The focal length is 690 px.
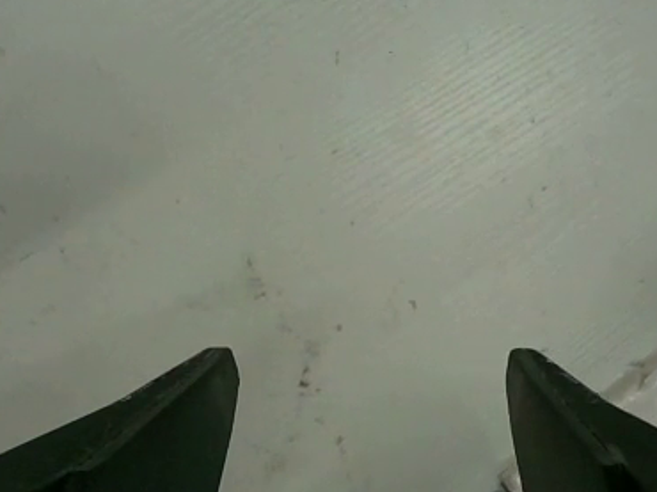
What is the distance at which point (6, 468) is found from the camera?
0.283 feet

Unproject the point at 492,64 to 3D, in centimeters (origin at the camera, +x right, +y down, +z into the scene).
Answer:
(6.1, -6.7, 25.5)

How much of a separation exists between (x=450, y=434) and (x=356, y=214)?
0.118 meters

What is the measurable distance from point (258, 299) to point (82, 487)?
0.176 meters

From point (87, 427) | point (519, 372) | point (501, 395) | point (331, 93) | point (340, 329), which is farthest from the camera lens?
point (501, 395)

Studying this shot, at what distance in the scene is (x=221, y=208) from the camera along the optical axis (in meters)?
0.241

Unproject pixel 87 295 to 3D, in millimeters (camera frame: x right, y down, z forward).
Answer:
(-79, 17, 236)

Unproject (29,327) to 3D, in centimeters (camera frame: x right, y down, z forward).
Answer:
(-9.7, 2.7, 23.3)

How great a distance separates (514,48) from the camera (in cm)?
25.6

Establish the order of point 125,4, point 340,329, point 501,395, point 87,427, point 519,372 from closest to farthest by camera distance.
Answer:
point 87,427, point 519,372, point 125,4, point 340,329, point 501,395

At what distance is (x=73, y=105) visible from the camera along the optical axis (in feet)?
0.709

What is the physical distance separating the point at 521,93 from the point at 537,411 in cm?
17.6

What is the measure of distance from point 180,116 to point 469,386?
0.551 feet

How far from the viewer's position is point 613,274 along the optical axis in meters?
0.308

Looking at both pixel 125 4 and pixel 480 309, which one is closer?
pixel 125 4

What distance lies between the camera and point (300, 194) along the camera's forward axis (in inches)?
9.76

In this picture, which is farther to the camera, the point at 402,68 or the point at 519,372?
the point at 402,68

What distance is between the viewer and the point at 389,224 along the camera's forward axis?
0.862 ft

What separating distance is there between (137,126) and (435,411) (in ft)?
0.560

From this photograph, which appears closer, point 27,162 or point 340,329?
point 27,162

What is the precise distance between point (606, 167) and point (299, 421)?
0.167 metres

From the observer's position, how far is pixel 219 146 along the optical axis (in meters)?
0.234

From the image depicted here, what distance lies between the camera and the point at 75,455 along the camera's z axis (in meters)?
0.090
